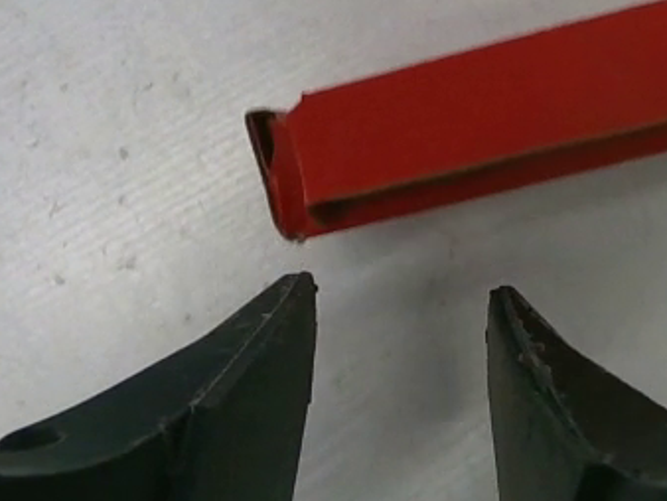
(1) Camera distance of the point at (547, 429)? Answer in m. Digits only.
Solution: 0.08
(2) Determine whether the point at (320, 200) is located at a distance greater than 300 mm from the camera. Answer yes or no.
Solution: no
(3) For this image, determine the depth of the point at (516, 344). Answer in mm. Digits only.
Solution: 108
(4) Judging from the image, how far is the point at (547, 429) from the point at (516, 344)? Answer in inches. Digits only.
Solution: 1
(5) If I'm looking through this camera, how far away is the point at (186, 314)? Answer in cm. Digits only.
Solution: 22
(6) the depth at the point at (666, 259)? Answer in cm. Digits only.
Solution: 21
